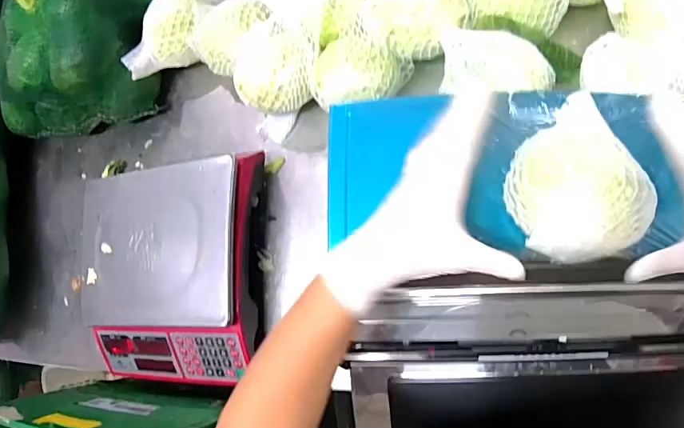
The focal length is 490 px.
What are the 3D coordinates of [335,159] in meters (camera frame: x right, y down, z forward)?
(-0.008, -0.058, 0.525)

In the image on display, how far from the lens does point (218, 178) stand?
63.6 cm

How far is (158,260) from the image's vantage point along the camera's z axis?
0.64 meters

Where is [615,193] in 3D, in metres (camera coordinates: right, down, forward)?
(0.204, -0.022, 0.334)

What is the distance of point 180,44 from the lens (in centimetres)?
73.4

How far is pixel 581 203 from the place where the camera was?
342 mm

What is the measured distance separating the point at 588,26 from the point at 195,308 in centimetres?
67.3

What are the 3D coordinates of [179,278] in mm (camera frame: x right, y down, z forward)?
(-220, 75, 630)

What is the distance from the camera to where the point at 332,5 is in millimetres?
636

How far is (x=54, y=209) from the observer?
87.9 cm

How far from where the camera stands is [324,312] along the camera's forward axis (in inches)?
13.90

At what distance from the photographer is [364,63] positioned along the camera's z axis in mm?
601

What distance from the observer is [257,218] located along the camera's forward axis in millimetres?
719
